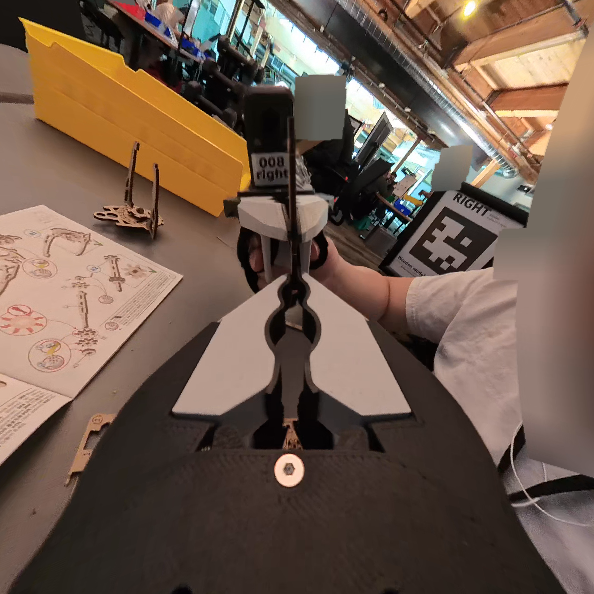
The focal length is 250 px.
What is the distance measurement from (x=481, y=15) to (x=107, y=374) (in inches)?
243.09

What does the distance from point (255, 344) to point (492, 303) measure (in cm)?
35.6

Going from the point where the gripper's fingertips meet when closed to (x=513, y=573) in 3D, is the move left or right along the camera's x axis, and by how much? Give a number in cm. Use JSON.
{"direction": "right", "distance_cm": 3.4}

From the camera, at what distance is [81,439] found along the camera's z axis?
13.9 centimetres

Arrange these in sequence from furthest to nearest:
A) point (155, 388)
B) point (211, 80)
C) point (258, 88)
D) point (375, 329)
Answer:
point (211, 80) > point (258, 88) > point (375, 329) > point (155, 388)

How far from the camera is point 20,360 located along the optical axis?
14.8 centimetres

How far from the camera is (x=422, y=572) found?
0.038 m

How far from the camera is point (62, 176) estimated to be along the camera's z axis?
288 millimetres

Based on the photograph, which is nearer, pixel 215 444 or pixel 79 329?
pixel 215 444

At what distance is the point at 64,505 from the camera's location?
0.120 meters

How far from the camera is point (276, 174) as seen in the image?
0.248m

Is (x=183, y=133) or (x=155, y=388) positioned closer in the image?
(x=155, y=388)

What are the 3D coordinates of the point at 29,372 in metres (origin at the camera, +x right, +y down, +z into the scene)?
(-0.157, 0.044, 0.146)

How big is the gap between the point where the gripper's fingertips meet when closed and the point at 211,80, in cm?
107.3

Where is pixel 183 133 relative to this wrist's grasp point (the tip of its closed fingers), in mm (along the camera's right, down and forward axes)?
(-157, -213, 193)

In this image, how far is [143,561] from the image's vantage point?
0.040 meters

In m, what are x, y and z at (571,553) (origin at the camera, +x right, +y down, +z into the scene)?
(0.208, 0.194, 0.189)

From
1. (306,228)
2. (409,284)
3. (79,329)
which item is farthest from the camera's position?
(409,284)

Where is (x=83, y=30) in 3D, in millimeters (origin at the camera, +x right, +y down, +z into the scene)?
(-676, -842, 787)

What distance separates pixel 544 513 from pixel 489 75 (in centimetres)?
692.9

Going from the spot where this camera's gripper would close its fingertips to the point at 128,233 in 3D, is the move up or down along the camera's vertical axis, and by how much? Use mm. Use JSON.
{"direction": "up", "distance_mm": 58}

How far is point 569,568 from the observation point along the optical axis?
18.6 centimetres

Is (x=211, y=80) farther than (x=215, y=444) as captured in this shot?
Yes

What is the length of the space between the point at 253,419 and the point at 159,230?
31.7 cm

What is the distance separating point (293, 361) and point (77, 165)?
37.0cm

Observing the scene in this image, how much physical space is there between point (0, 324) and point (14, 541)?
0.118 meters

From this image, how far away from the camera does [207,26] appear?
437.9 cm
